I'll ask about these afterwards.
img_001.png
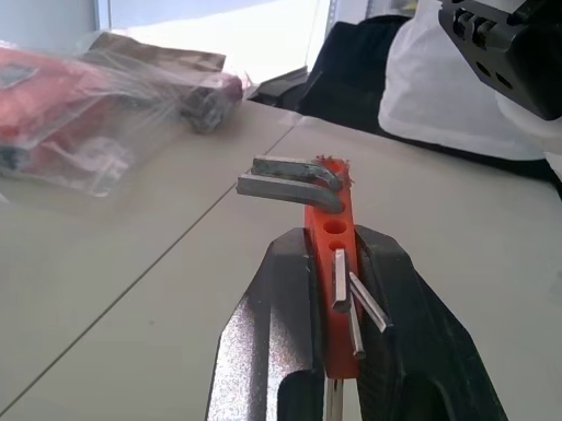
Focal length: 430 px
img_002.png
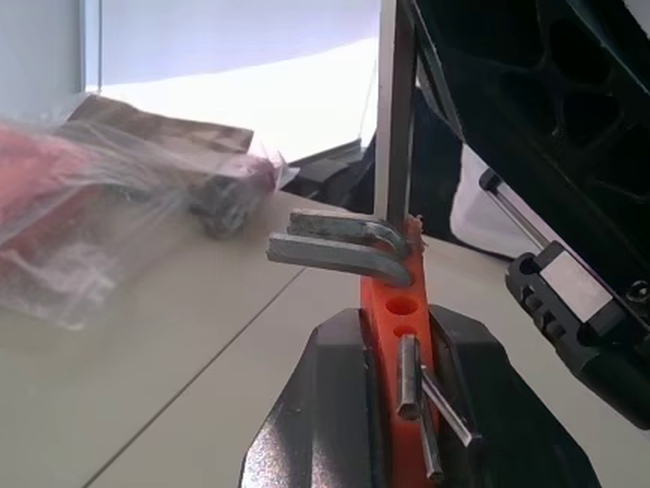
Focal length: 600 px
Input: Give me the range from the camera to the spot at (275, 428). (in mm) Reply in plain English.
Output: Looking through the camera, the spot at (275, 428) is about 68 millimeters away.
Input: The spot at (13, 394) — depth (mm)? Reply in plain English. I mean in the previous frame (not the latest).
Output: The camera sees the spot at (13, 394) at a depth of 242 millimeters.
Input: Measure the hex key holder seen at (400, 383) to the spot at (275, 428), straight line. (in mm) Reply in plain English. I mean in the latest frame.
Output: The vector from the hex key holder seen at (400, 383) to the spot at (275, 428) has a length of 18 millimeters.
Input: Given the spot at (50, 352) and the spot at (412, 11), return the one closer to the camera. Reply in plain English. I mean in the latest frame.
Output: Of the spot at (50, 352) and the spot at (412, 11), the one in front from the camera's view is the spot at (412, 11).
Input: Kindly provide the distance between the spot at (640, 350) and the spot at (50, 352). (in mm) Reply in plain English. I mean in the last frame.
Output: Between the spot at (640, 350) and the spot at (50, 352), the distance is 365 millimeters.
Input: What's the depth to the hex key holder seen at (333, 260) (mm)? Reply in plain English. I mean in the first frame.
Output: The distance from the camera to the hex key holder seen at (333, 260) is 82 millimeters.
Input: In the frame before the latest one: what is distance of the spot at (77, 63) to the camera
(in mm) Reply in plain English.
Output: The distance between the lens and the spot at (77, 63) is 527 millimeters.
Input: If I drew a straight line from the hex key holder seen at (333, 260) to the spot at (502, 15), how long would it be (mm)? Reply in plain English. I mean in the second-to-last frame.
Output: The segment joining the hex key holder seen at (333, 260) and the spot at (502, 15) has a length of 74 millimeters.
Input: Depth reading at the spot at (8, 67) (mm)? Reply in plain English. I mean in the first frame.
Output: The spot at (8, 67) has a depth from the camera of 483 millimeters.
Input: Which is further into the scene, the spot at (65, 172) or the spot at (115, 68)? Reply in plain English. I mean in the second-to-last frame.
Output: Comparing how far the spot at (65, 172) and the spot at (115, 68) are from the camera, the farther is the spot at (115, 68).
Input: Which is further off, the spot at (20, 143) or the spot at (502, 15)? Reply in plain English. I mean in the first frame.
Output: Of the spot at (20, 143) and the spot at (502, 15), the one farther from the camera is the spot at (20, 143).
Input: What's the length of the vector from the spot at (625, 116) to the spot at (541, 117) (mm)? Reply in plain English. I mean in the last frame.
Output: From the spot at (625, 116) to the spot at (541, 117) it is 11 millimeters.
